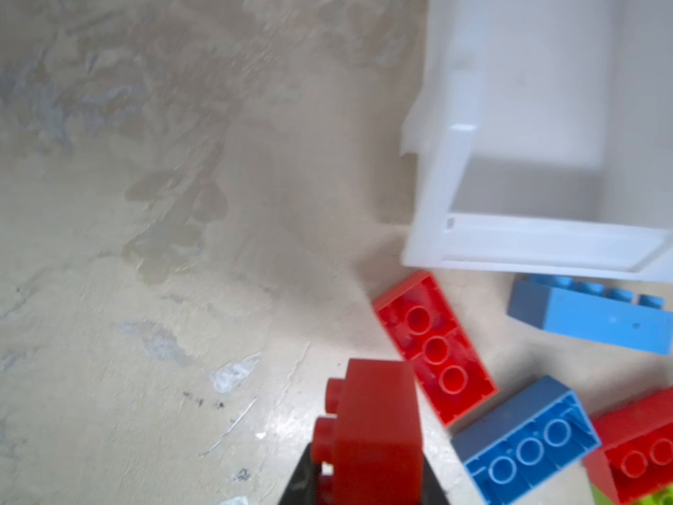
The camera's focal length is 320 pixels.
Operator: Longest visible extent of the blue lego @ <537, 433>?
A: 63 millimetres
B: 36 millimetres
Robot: A
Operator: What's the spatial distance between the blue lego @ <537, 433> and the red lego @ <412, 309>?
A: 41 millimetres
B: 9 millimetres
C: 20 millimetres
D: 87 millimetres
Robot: D
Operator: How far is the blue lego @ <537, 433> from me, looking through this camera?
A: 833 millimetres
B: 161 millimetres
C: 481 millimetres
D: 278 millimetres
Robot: B
